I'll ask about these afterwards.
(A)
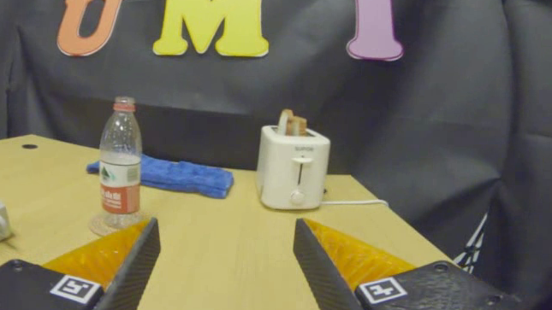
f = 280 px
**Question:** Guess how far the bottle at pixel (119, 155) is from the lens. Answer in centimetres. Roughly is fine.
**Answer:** 34

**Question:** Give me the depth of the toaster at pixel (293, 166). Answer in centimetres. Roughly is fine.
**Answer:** 52

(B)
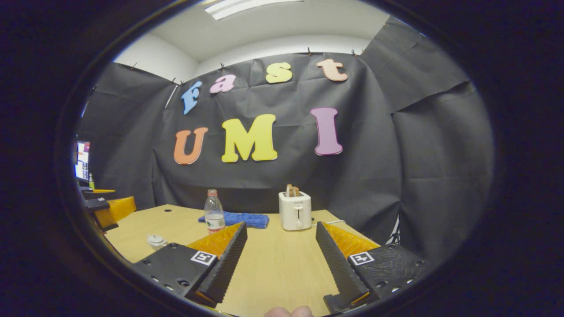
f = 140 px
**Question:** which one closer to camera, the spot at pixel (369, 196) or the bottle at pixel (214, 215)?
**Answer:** bottle at pixel (214, 215)

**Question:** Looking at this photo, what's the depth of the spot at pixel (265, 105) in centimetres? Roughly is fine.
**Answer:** 84

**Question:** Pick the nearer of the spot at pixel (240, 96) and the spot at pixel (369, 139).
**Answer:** spot at pixel (369, 139)

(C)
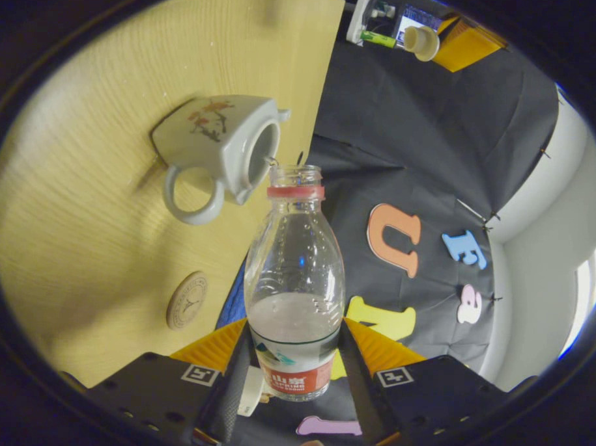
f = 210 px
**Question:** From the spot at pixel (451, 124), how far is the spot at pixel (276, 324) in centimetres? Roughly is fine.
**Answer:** 117

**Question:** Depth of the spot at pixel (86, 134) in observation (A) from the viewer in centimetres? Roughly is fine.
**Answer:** 77

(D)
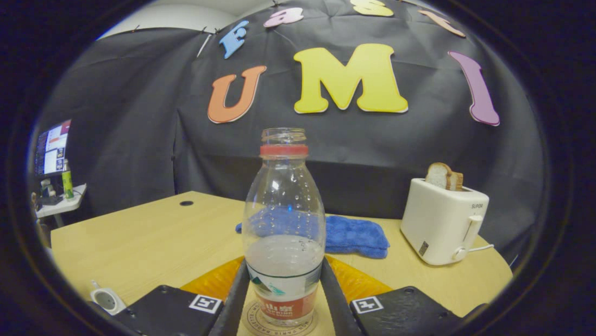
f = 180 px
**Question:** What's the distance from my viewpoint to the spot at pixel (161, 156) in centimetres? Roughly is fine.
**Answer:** 76

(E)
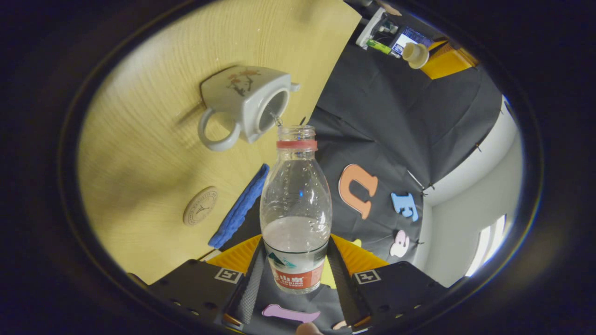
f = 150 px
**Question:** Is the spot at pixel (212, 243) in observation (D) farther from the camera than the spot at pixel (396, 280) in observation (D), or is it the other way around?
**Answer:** spot at pixel (212, 243) in observation (D)

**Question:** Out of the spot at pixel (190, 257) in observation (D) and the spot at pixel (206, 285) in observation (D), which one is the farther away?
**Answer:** spot at pixel (190, 257) in observation (D)

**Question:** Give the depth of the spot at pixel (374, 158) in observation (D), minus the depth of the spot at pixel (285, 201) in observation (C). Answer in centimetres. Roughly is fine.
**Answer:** 33

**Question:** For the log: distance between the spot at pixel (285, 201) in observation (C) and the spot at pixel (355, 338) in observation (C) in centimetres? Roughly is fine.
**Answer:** 10

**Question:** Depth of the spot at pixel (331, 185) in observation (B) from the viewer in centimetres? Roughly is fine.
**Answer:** 75

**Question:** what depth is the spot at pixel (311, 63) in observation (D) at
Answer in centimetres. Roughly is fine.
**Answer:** 50

